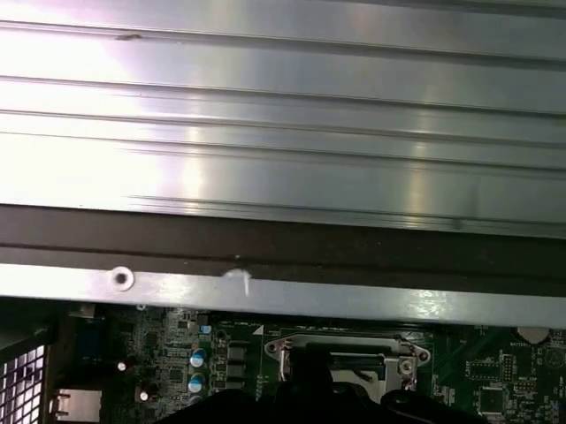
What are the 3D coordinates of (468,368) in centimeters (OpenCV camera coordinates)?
(11.6, 9.6, 21.8)

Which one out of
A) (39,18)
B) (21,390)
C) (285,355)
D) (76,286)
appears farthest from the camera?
(39,18)

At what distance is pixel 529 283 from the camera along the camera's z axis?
0.234ft

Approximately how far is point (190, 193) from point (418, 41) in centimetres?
19.7

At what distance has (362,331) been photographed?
21.6 centimetres

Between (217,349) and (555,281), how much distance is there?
0.18 metres

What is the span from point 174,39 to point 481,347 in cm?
29.2

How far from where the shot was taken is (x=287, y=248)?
7.0 cm

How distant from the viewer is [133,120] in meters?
0.25

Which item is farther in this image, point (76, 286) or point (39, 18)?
point (39, 18)

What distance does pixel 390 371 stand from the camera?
21.0 cm

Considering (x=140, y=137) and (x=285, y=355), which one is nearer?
(x=285, y=355)

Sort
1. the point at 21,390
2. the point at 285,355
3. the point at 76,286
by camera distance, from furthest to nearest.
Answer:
the point at 285,355, the point at 21,390, the point at 76,286

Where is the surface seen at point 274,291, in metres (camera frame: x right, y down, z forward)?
(-0.002, 0.015, 0.070)

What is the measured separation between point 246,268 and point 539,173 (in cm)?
26.5

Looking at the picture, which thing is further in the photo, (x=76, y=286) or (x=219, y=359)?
(x=219, y=359)

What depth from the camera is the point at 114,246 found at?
69mm

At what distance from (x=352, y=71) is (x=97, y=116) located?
18.4 cm

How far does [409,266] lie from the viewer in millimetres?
71

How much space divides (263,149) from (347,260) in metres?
0.19

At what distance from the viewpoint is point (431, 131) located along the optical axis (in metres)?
0.25

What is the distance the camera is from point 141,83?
0.804ft

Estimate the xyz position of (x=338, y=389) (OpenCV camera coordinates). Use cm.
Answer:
(1.8, 5.5, 11.0)
